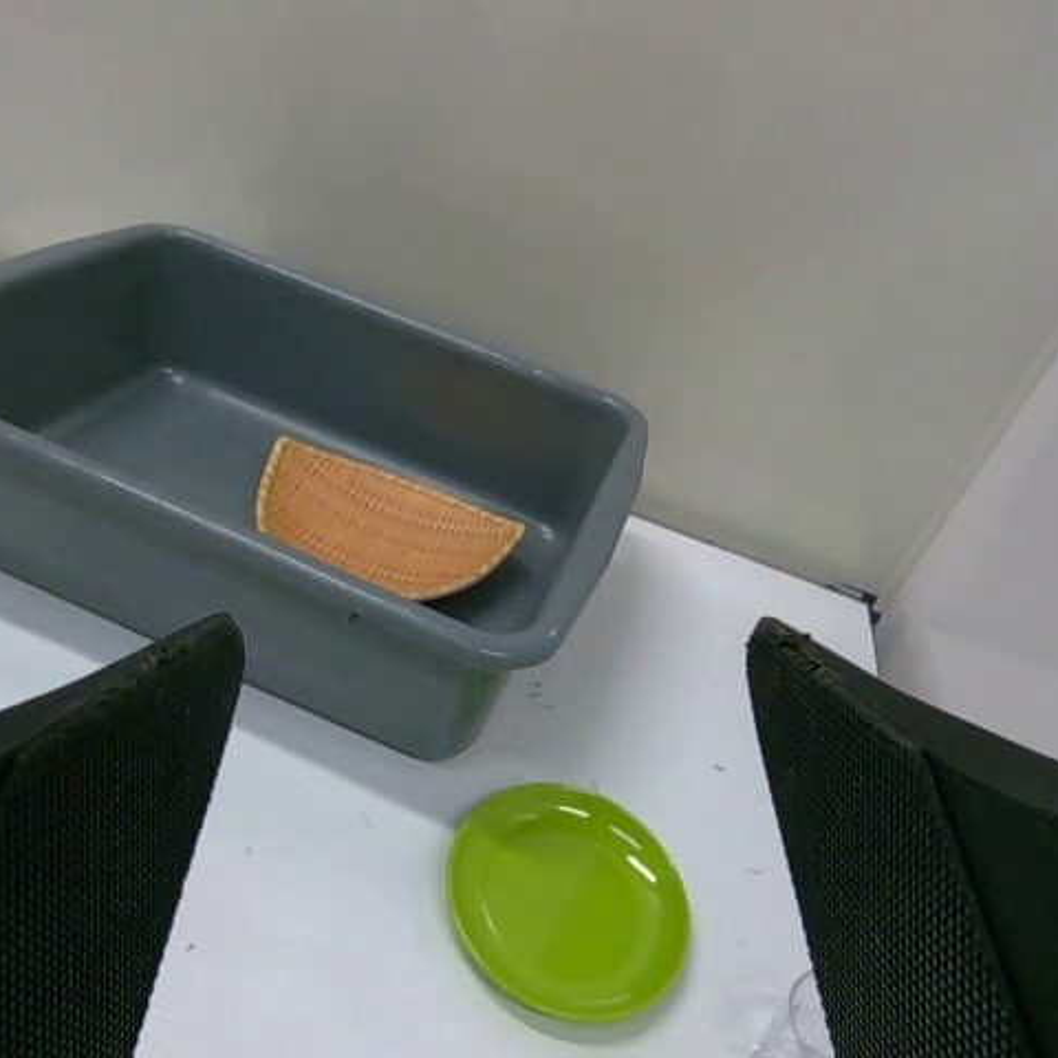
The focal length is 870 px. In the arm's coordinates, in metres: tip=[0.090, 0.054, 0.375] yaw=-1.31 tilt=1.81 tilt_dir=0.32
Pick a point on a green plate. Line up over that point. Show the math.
Green plate: at (567, 898)
Where the gripper would land: below the image
Gap right in the image: about 0.123 m
Gap up in the image: about 0.176 m
Image right, in the arm's axes = (cos(yaw), sin(yaw)) = (cos(-1.31), sin(-1.31)) = (0.258, -0.966)
Image up, in the arm's axes = (-sin(yaw), cos(yaw)) = (0.966, 0.258)
Move = gap right * image right + gap up * image up = 0.123 * (0.258, -0.966) + 0.176 * (0.966, 0.258) = (0.202, -0.073) m
Goal = tip + move = (0.090, 0.054) + (0.202, -0.073) = (0.292, -0.019) m
Distance to move = sqrt(0.202^2 + (-0.073)^2) = 0.215 m
Already lined up (within 0.02 m)? 0.215 >= 0.02, so no
